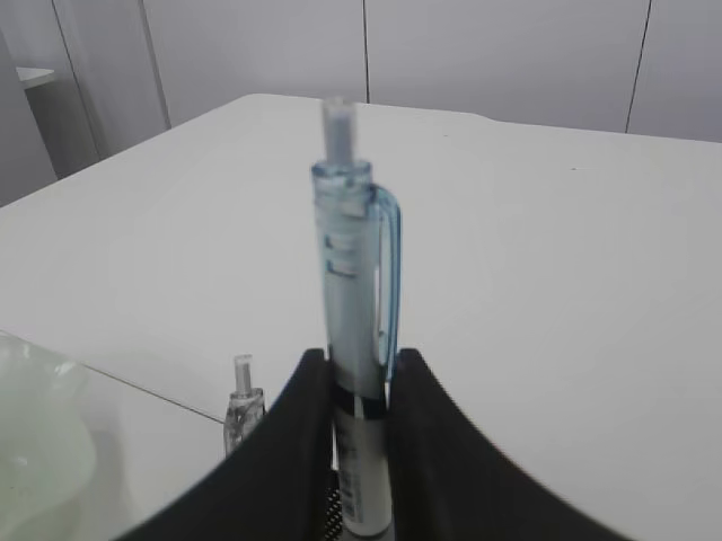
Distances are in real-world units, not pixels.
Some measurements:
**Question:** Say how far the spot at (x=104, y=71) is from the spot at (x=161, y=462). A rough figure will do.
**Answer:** The distance is about 117 centimeters.

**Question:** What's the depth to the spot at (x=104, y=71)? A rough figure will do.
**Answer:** I'd estimate 125 centimeters.

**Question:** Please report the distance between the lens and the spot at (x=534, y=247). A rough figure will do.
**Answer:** It's about 49 centimeters away.

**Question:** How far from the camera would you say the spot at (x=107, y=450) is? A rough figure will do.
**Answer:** About 33 centimeters from the camera.

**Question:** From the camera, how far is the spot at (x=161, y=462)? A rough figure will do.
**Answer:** About 32 centimeters from the camera.

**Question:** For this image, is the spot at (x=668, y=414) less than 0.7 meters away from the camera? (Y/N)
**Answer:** Y

